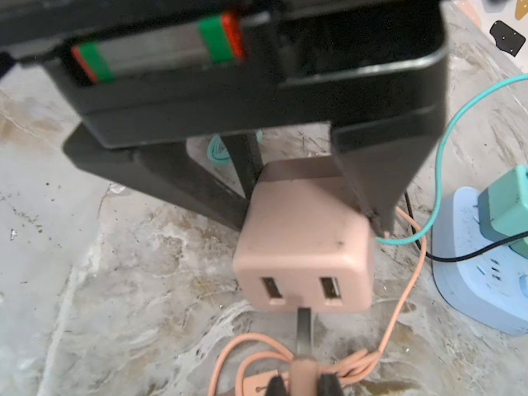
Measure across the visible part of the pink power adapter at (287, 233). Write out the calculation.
Real size: about 4.0 cm
Edges: (240, 233), (373, 235)
Size in the image = sqrt((373 - 240)^2 + (235 - 233)^2) = 133 px
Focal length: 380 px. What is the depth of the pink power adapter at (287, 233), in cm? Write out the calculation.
Depth = focal length * real size / size in the image = 380 * 4.0 / 133 = 11.4 cm
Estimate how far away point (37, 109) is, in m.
0.237
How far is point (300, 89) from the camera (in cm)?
6.2
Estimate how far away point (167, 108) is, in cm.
6.9
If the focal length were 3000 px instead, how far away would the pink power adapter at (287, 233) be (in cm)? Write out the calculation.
Depth = focal length * real size / size in the image = 3000 * 4.0 / 133 = 90.2 cm
